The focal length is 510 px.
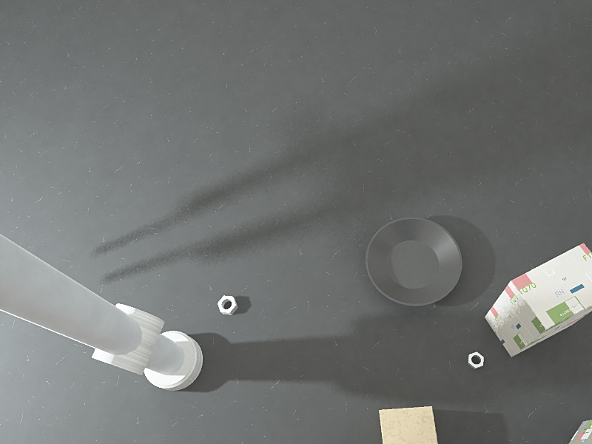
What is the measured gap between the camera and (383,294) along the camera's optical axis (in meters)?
0.750

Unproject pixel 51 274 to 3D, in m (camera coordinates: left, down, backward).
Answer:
(0.200, 0.043, -0.417)

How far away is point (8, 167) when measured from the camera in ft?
3.242

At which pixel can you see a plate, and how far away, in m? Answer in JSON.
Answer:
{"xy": [414, 261], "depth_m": 0.783}

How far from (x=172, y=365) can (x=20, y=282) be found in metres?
0.370

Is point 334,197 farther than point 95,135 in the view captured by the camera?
No

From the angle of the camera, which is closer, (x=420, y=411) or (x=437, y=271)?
(x=420, y=411)

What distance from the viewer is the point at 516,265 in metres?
0.761

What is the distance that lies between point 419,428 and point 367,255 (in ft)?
0.826

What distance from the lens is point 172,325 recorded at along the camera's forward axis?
803mm

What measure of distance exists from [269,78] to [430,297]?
517mm

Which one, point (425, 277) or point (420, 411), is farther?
point (425, 277)

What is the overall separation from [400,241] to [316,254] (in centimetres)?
13.4

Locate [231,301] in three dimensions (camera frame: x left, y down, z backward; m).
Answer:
(0.102, 0.125, -0.803)

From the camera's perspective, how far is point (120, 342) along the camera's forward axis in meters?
0.560

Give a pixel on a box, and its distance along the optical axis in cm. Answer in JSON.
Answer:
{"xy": [544, 300], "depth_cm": 57.1}

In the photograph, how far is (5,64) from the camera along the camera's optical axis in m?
1.112

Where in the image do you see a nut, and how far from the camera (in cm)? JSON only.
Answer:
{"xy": [222, 305], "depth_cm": 79.5}

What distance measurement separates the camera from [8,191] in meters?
0.964

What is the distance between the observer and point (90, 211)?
0.916 meters
